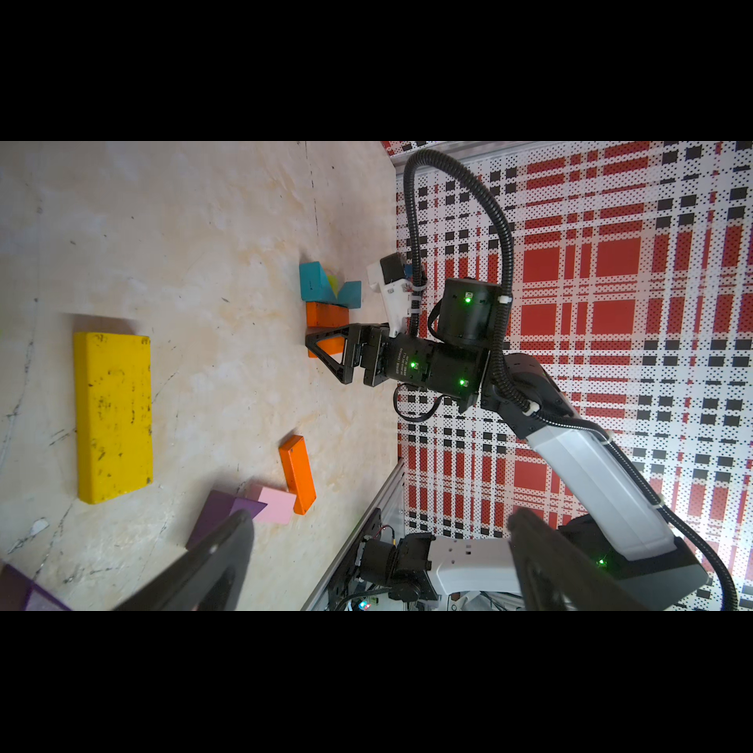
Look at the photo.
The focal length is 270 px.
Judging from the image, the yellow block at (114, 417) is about 88 mm long.
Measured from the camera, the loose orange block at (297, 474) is 304 mm away.
